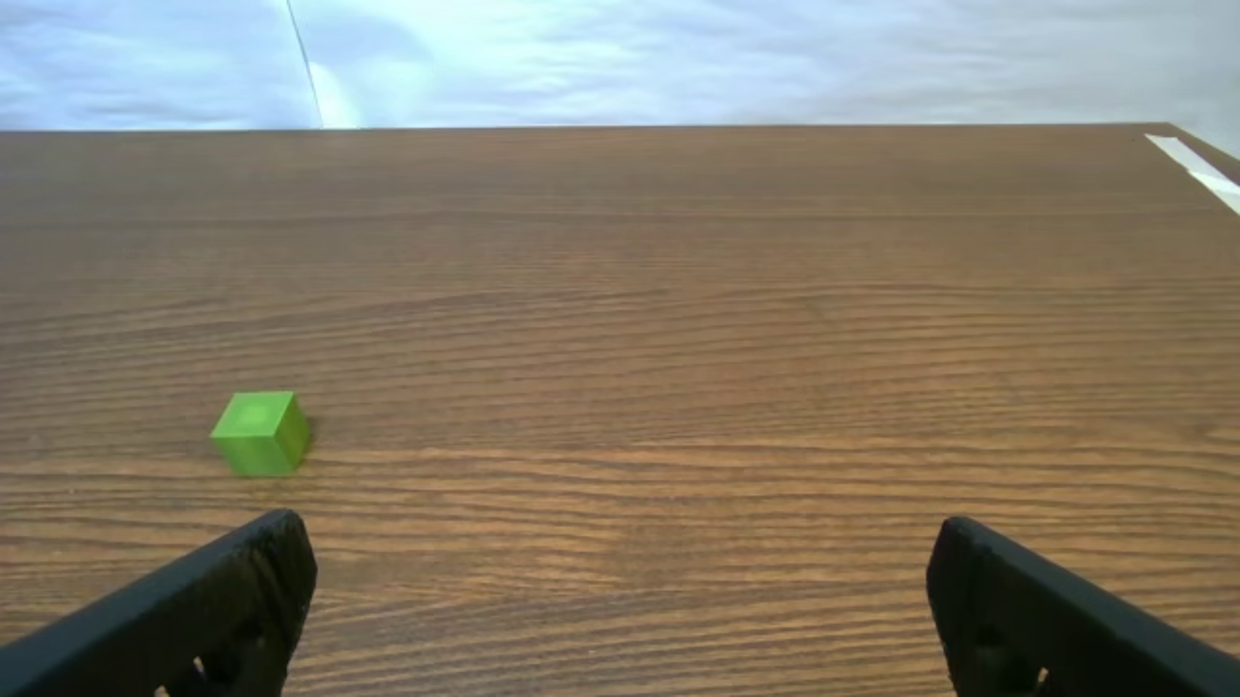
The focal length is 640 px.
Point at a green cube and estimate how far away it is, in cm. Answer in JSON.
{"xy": [260, 432], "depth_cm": 26.8}
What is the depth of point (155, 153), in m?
0.533
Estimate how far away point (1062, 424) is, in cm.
30.4
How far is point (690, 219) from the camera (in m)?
0.454
